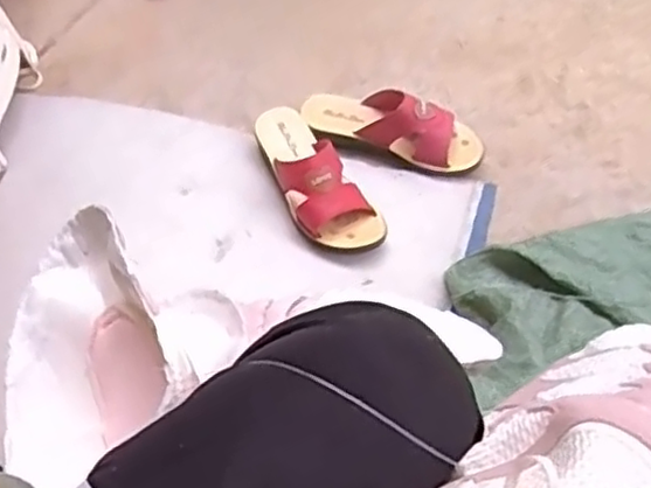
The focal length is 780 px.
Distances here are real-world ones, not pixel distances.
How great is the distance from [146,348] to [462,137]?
0.574 m

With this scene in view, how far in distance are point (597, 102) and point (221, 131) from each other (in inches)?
19.34

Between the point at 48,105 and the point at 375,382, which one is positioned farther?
the point at 48,105

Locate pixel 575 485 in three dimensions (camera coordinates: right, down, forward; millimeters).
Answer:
(97, 93, 307)

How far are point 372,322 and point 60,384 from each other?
0.263 metres

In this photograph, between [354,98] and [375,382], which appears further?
[354,98]

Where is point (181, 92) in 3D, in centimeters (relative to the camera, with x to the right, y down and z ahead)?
(-20.5, -21.6, 110.1)

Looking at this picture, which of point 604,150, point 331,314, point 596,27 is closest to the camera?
point 331,314

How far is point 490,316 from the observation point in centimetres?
80.4

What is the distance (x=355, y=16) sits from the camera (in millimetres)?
1193

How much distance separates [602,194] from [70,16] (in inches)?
31.80

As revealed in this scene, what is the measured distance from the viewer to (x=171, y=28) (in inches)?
46.76

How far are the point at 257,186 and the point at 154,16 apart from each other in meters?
0.403

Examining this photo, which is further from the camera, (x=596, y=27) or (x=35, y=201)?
(x=596, y=27)

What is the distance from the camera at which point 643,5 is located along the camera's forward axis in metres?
1.099

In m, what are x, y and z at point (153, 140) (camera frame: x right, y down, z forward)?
(-0.223, -0.134, 1.000)

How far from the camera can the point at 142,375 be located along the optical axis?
52.0 cm

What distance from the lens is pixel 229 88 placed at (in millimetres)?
1087

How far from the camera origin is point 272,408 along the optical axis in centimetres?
33.4

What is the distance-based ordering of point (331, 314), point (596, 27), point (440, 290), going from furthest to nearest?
point (596, 27), point (440, 290), point (331, 314)

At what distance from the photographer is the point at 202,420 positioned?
351 mm

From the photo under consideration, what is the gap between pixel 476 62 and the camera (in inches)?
41.30

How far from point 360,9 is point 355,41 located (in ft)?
0.218
